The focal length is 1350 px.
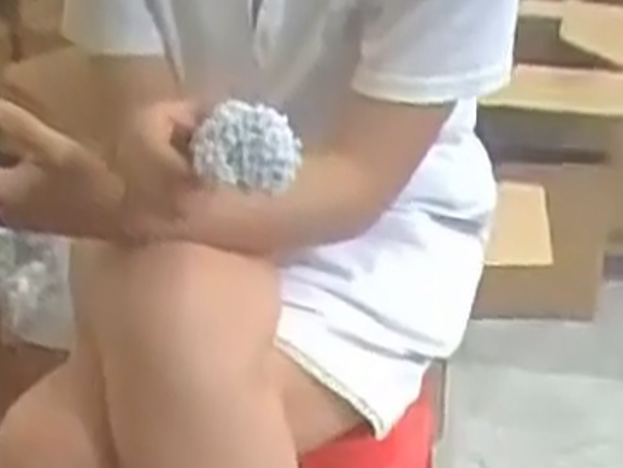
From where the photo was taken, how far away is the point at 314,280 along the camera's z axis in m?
1.010

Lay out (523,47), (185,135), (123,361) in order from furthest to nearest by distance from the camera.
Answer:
(523,47), (123,361), (185,135)

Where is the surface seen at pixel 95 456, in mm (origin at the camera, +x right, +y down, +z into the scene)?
(-148, 153, 913)

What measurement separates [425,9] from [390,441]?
36.4 centimetres

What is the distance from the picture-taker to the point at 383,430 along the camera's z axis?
106.3 centimetres

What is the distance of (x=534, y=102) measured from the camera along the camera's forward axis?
176.1cm

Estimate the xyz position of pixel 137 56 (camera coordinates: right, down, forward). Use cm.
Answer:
(-13.5, -13.8, 105.6)

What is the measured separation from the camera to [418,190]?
3.613 feet

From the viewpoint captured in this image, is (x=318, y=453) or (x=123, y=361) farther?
(x=318, y=453)

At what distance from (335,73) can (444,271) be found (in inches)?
8.78

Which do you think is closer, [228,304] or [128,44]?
[228,304]

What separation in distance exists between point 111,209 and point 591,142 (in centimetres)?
123.3

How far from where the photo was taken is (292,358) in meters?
0.998

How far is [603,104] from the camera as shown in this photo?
189.6 centimetres

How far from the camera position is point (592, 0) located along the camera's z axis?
226.3 cm

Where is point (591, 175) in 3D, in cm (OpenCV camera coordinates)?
(40.7, -8.4, 204.4)

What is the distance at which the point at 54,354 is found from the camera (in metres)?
1.413

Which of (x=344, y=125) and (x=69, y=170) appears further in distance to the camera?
(x=344, y=125)

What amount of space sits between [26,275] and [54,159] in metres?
0.549

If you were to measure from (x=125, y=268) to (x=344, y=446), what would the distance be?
0.273 meters

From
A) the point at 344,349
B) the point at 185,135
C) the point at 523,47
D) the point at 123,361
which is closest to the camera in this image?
the point at 185,135

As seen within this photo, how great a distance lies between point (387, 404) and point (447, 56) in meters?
0.274

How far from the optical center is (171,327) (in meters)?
0.932
